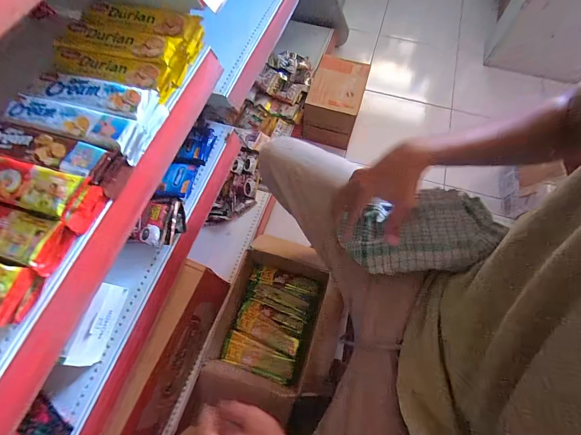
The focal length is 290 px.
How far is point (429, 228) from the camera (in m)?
0.387
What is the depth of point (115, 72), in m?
0.420
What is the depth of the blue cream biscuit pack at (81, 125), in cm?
39.8
